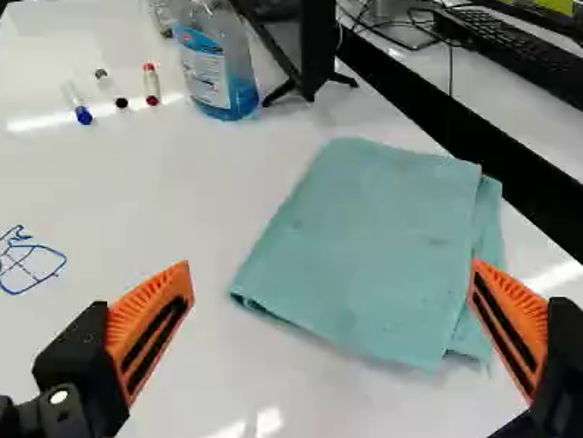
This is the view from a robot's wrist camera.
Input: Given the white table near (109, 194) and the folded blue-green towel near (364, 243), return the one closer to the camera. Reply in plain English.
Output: The folded blue-green towel is closer.
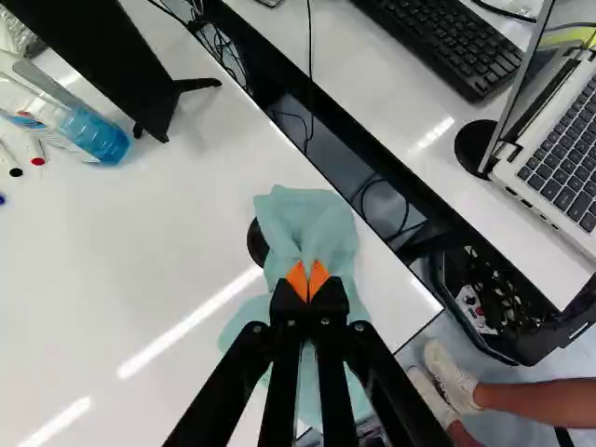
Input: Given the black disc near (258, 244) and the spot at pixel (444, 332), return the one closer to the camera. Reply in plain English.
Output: The black disc near (258, 244) is closer.
